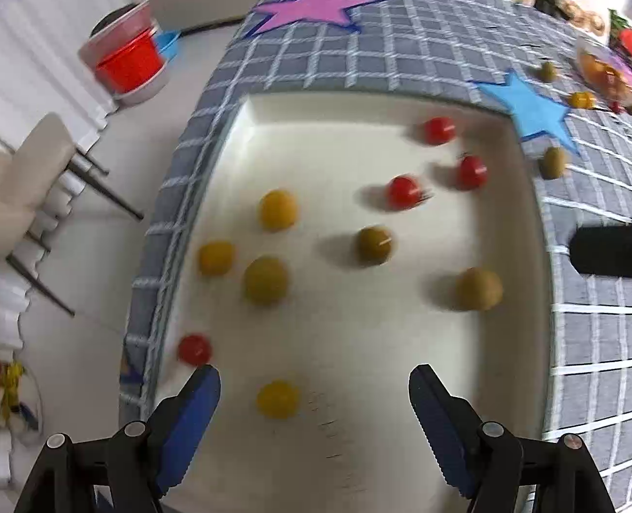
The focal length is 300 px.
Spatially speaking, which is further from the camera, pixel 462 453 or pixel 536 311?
pixel 536 311

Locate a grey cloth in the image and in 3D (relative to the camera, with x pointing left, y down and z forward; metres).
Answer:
(433, 52), at (-0.126, -0.227, 0.256)

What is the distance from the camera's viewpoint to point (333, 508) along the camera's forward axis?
12.4cm

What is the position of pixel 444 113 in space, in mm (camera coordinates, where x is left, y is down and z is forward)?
(-96, -111, 195)

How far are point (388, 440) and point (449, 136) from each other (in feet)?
0.67

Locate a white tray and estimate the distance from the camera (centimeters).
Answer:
(262, 116), 22.3 centimeters

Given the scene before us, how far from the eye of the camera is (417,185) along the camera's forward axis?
172 millimetres

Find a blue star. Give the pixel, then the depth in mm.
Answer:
(530, 107), 217 mm

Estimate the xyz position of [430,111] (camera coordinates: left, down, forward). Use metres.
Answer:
(-0.085, -0.111, 0.198)

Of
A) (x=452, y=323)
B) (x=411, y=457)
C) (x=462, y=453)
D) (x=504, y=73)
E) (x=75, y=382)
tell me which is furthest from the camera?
(x=75, y=382)

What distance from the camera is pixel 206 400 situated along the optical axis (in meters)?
0.09

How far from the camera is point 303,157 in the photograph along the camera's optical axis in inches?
8.33

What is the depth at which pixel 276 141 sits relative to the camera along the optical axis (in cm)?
22.2

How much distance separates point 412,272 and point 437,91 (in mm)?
181

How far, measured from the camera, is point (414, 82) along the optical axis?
236 millimetres

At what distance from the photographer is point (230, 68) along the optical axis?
0.28m

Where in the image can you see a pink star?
(311, 7)

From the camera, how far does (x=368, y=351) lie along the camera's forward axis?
0.16 metres

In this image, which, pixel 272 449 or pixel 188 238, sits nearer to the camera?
pixel 272 449

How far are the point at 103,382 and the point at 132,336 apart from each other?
0.84 metres

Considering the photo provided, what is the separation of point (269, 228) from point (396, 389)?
0.408 feet
